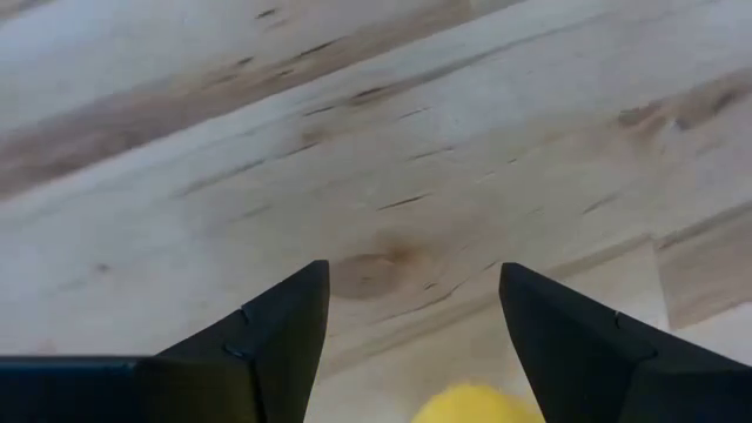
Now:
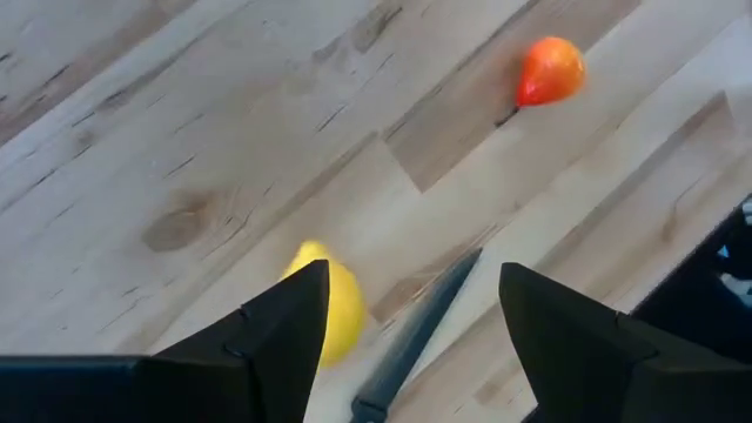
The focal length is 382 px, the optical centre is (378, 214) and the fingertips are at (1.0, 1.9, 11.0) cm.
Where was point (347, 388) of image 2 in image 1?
out of view
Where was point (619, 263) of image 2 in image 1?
out of view
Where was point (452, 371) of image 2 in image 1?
out of view
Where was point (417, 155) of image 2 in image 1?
[691, 281]
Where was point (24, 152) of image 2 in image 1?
[241, 130]
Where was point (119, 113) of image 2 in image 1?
[362, 115]
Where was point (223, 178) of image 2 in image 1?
[444, 234]
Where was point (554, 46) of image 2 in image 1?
out of view
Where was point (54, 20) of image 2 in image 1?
out of view
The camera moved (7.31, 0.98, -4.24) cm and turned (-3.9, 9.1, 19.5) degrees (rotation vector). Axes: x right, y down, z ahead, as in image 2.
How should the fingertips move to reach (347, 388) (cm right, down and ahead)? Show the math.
Same point in image 1: out of view, so can't triangulate
Depth ≈ 22.1 cm
Right of the camera = (x - centre x) · depth / focal length = (347 - 378) · 22.1 / 382 = -1.8 cm
Down from the camera = (y - centre y) · depth / focal length = (388 - 214) · 22.1 / 382 = 10.1 cm
Offset = (right, down, depth) - fingertips = (-1.8, 10.1, 22.1) - (1.0, 1.9, 11.0) = (-2.8, 8.2, 11.1) cm
If I closed now, would that point be between the fingertips? no
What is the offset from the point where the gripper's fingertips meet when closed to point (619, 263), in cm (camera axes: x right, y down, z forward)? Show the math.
Same point in image 1: out of view, so can't triangulate
Depth ≈ 26.6 cm
Right of the camera ≈ 17.0 cm
Down from the camera ≈ 3.5 cm
Offset = (right, down, depth) - fingertips = (17.0, 3.5, 26.6) - (1.0, 1.9, 11.0) = (16.0, 1.6, 15.6) cm
If I closed now, would that point be between the fingertips? no
